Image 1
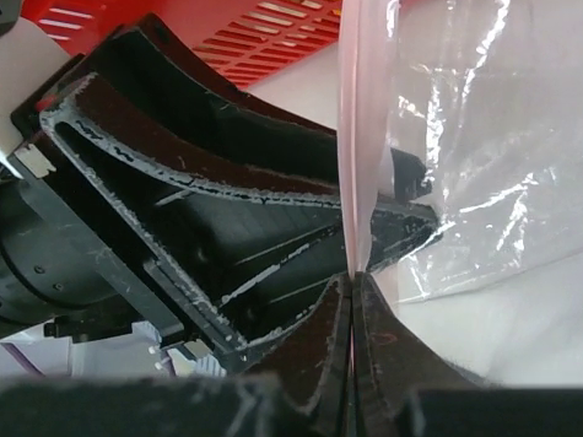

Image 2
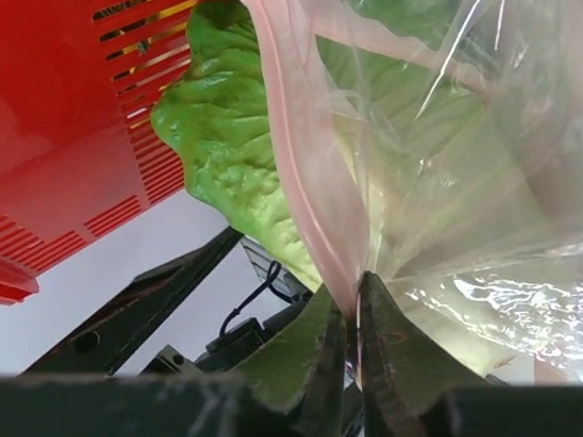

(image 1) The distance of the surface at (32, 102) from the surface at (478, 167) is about 0.259 m.
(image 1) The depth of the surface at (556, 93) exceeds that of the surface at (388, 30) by 0.138 m.
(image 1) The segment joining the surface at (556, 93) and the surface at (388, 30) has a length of 0.189 m.
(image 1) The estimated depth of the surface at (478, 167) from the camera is 0.333 m.
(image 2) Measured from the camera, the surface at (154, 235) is 0.822 m away.
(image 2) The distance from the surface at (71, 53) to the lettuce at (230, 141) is 0.071 m.
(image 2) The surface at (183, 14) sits 0.229 m from the camera.
